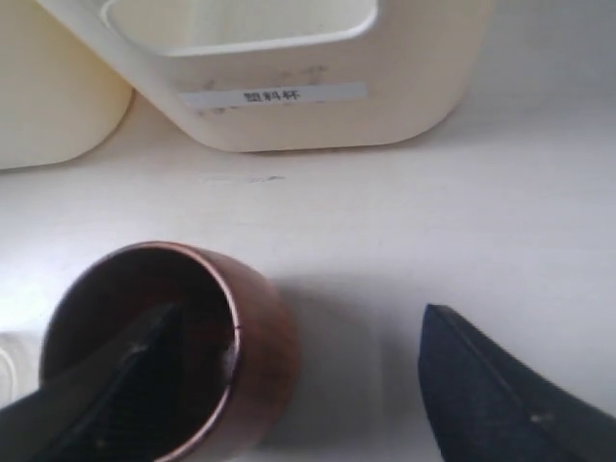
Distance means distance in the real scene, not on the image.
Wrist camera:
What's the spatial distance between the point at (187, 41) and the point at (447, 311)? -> About 21.8cm
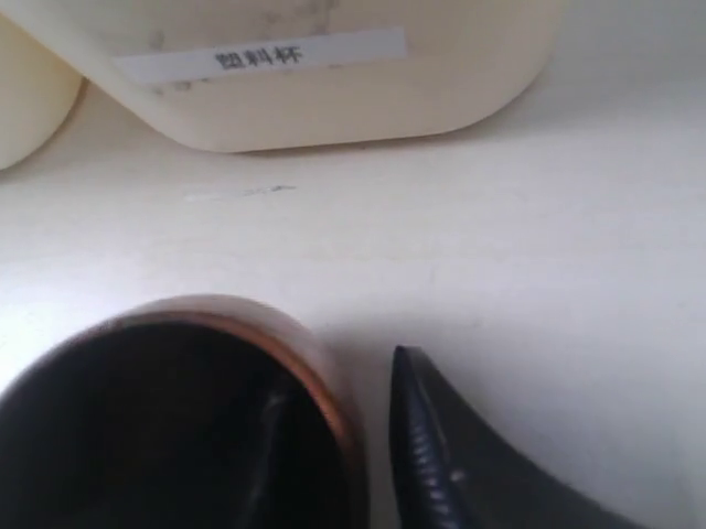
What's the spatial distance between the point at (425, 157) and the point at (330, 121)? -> About 3.6cm
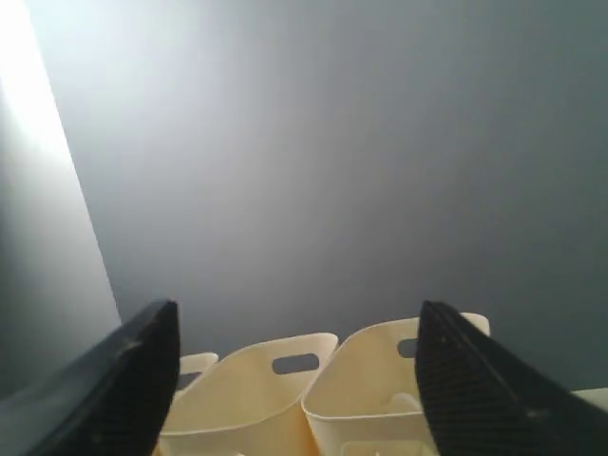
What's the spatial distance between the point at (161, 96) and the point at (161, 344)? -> About 110.4cm
